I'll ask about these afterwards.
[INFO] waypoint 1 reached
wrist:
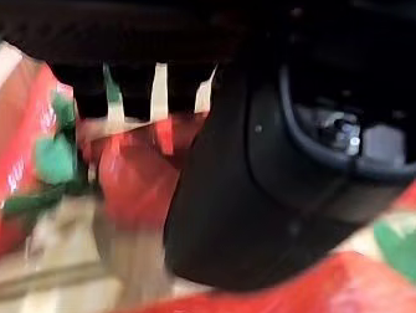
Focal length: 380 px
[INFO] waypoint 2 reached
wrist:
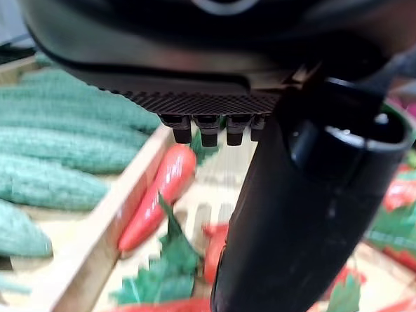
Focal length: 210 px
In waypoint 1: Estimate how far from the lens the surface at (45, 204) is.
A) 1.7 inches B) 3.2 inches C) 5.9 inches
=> C) 5.9 inches
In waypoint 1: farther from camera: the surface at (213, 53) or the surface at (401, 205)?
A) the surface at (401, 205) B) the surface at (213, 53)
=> A) the surface at (401, 205)
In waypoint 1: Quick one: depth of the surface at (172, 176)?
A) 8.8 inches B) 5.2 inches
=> B) 5.2 inches
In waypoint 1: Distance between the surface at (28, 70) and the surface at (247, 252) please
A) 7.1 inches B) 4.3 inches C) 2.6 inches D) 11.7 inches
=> A) 7.1 inches
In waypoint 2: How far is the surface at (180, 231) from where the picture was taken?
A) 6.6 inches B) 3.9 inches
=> A) 6.6 inches
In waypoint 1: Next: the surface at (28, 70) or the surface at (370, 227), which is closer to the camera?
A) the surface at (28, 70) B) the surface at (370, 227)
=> B) the surface at (370, 227)
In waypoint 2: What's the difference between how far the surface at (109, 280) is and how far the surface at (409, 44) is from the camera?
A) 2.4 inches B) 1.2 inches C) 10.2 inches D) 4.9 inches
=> D) 4.9 inches
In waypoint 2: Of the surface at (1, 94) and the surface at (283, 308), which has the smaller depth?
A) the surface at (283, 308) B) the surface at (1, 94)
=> A) the surface at (283, 308)
